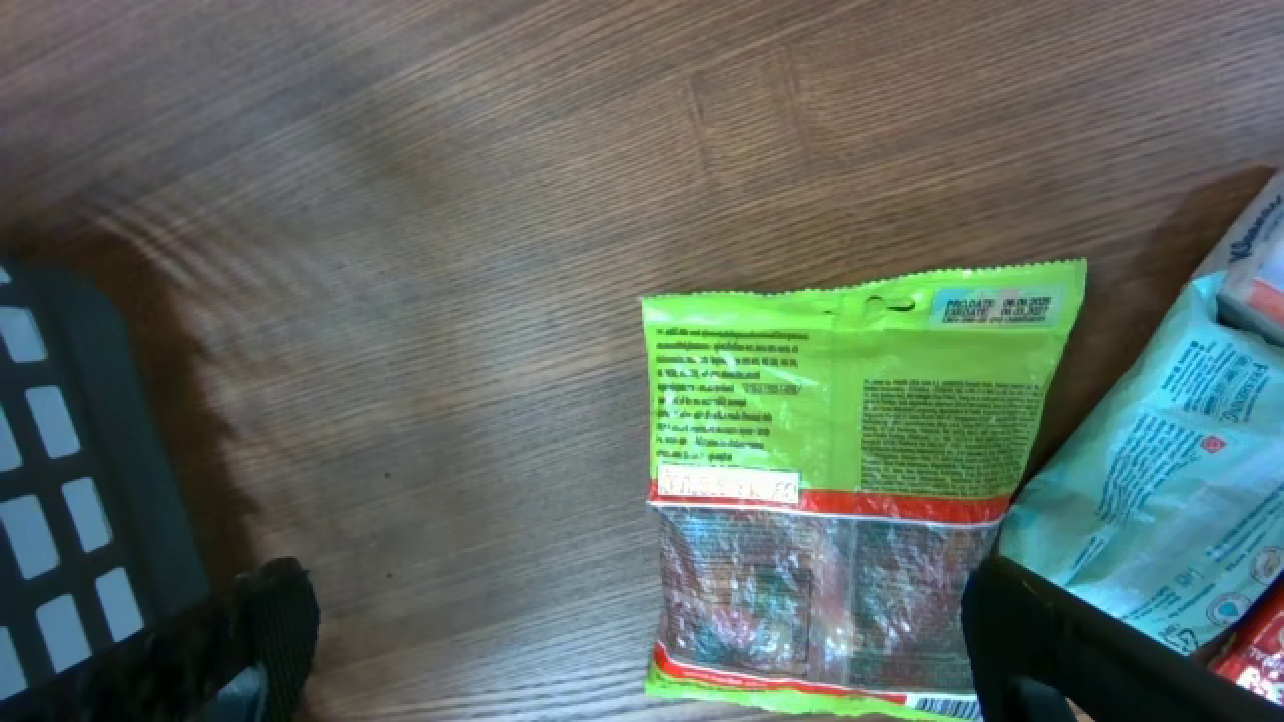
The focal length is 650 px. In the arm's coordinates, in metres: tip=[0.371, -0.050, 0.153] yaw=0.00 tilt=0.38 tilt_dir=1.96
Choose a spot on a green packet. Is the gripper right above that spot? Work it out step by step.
Green packet: at (849, 398)
Spot straight below the gripper: (700, 421)
Error right in the image ≈ 0.050 m
Error up in the image ≈ 0.010 m
Image right, in the arm's axes = (cos(yaw), sin(yaw)) = (cos(0.00), sin(0.00)) = (1.000, 0.000)
Image up, in the arm's axes = (-sin(yaw), cos(yaw)) = (0.000, 1.000)
Move = error right × image right + error up × image up = 0.050 × (1.000, 0.000) + 0.010 × (0.000, 1.000) = (0.050, 0.010) m
Target = tip + move = (0.371, -0.050) + (0.050, 0.010) = (0.421, -0.040) m
Distance to move = √(0.050² + 0.010²) = 0.051 m
Lined up (within 0.02 m)? 0.051 ≥ 0.02, so no
